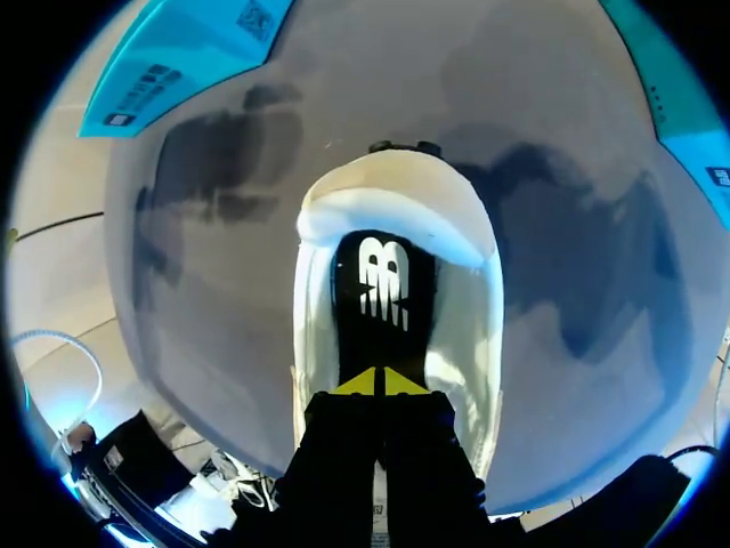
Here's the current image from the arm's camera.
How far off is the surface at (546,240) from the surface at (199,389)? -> About 489 millimeters, straight-line.
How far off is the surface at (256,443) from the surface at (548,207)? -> About 476 millimeters, straight-line.
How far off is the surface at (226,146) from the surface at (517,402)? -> About 367 millimeters, straight-line.
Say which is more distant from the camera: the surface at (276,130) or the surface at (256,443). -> The surface at (256,443) is further.
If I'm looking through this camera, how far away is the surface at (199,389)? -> It's about 281 millimeters away.
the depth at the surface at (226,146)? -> Maybe 167 millimeters.
